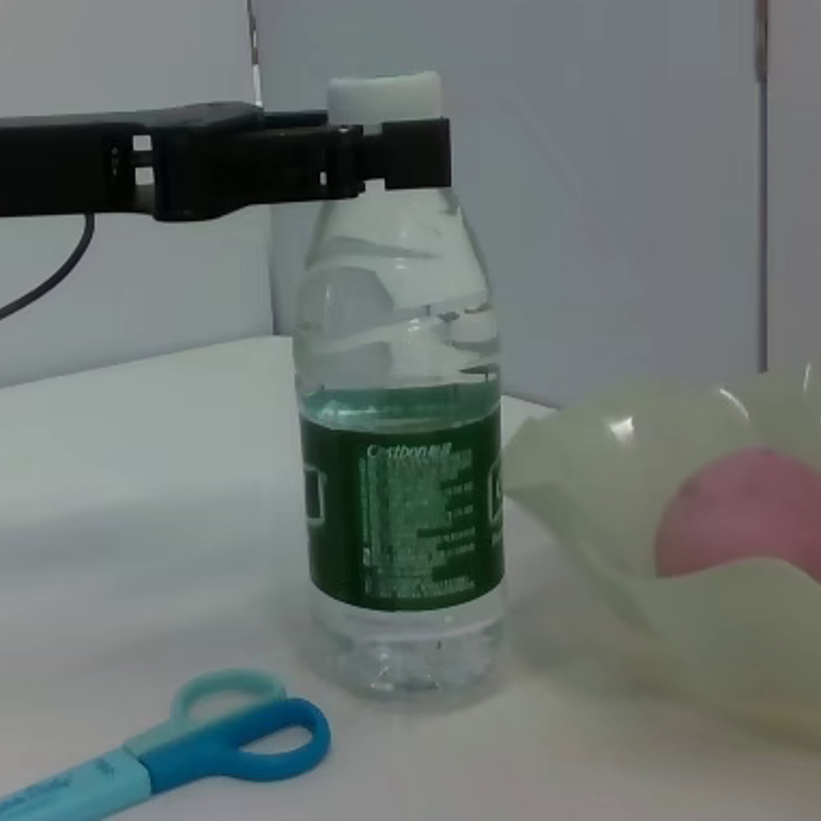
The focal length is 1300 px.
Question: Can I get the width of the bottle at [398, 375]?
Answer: 0.055 m

